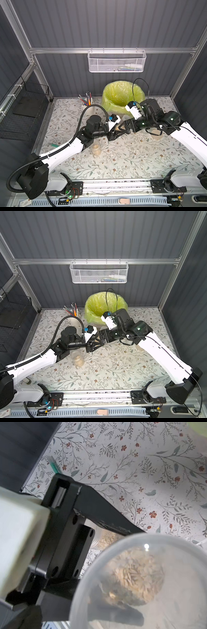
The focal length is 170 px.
Operator: I'd like the distance from the camera to the point at (123, 531). Measure in cm.
Robot: 13.8 centimetres
Operator: The point at (132, 429): more than 80 centimetres from the lens or not? True or false?
Robot: false
Operator: Give the depth of the point at (197, 430) relative to the camera. Measure in cm.
Robot: 14.9 centimetres
